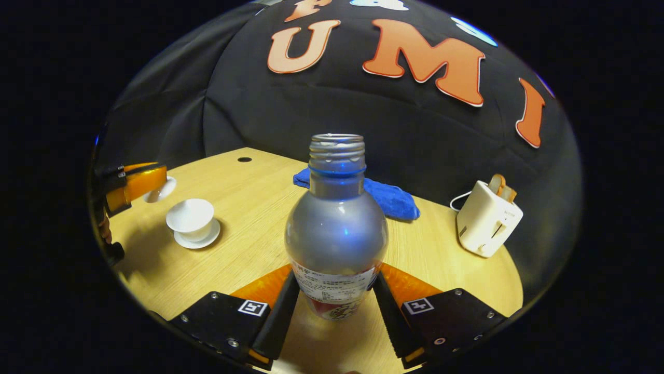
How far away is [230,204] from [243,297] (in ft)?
0.839

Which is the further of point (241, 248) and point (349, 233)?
point (241, 248)

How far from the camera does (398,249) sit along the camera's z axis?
0.840 feet

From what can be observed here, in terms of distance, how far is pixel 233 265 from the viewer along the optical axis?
0.549ft

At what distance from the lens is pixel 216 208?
0.255m

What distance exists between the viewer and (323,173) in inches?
2.78

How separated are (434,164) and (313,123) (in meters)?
0.371

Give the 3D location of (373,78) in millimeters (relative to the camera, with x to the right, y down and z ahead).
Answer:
(101, -326, 318)

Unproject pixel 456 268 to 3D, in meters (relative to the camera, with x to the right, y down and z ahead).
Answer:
(0.227, 0.162, 0.211)

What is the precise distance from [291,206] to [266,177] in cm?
14.7

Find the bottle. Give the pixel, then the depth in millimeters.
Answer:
(336, 234), 70 millimeters

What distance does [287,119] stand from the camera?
47.4cm

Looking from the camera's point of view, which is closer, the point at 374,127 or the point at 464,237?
the point at 464,237

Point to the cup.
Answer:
(190,218)

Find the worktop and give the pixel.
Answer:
[446, 260]

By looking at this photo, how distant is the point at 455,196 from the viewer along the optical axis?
404mm

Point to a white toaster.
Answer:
[488,225]

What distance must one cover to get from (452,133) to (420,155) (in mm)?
114

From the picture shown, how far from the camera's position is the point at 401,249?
0.255 metres

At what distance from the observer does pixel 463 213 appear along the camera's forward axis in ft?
1.101
